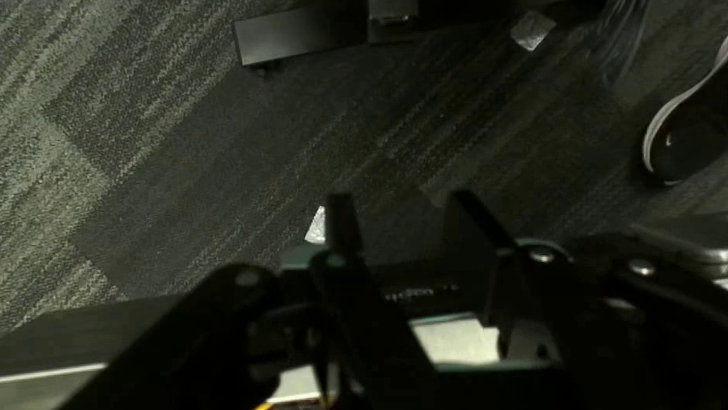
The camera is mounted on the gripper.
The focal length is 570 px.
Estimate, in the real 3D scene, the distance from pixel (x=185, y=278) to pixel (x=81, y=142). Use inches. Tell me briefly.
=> They're about 11.9 inches apart.
